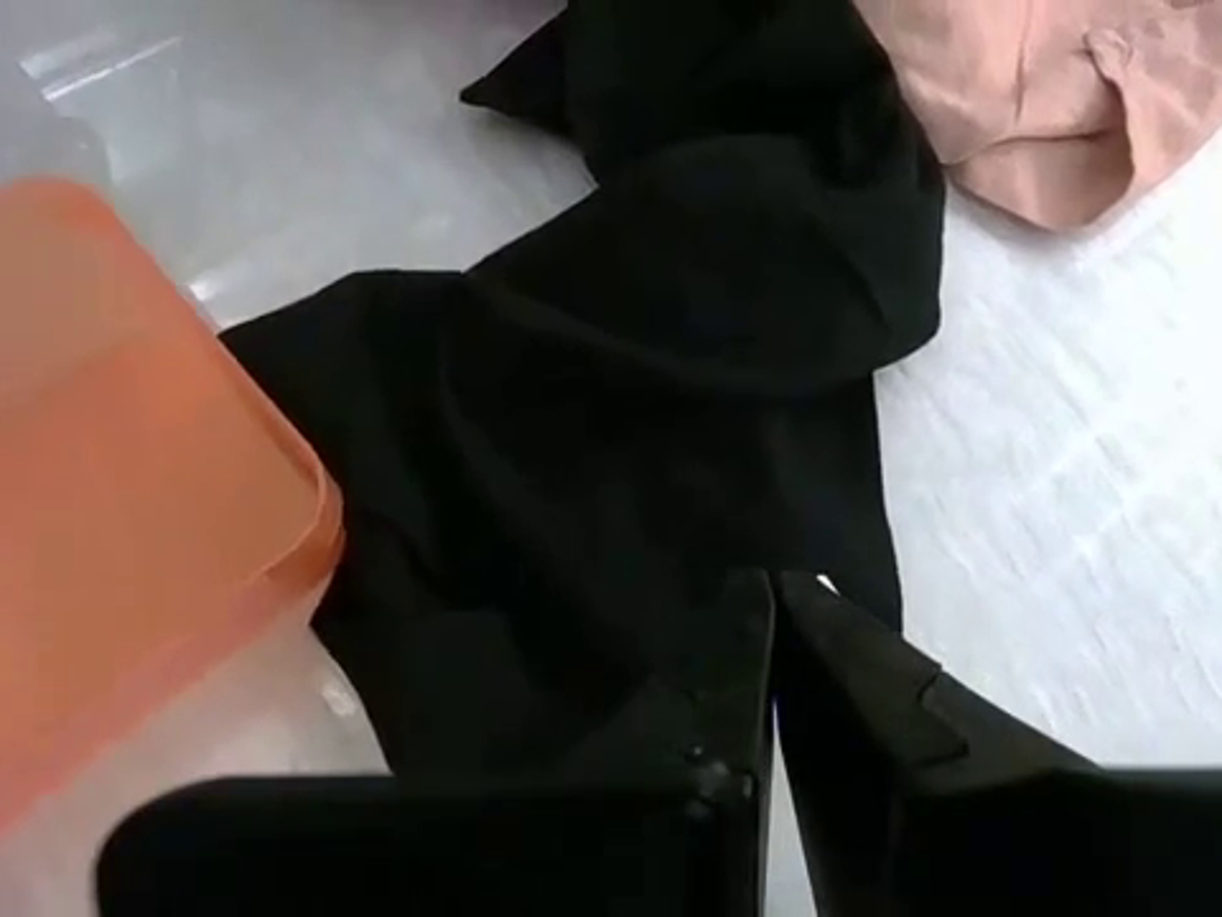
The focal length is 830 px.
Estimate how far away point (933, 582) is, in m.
0.302
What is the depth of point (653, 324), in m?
0.260
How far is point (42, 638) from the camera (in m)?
0.249
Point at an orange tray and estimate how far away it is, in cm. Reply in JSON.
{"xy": [105, 497], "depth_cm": 26.2}
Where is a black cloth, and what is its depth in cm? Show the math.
Location: (579, 408)
Endpoints: (329, 468), (939, 277)
Apparent size = √((939 − 329)² + (468 − 277)²) = 639 px
Actual size ≈ 20.8 cm
Distance = focal length × actual size / apparent size = 830 × 20.8 / 639 = 27.0 cm
